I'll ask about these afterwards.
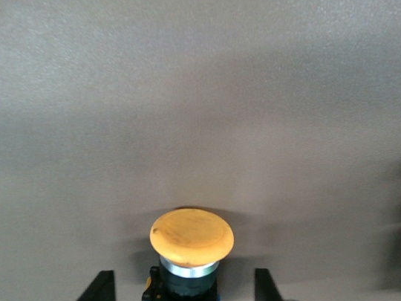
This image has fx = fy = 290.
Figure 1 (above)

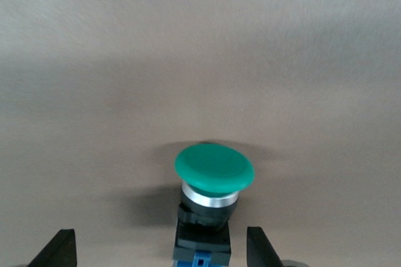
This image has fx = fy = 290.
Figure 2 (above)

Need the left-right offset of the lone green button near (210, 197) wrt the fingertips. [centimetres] Roughly 2.4 cm right for the lone green button near (210, 197).
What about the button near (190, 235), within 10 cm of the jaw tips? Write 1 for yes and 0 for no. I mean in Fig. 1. 1
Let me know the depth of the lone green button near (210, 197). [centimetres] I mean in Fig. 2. Around 13.6 cm.
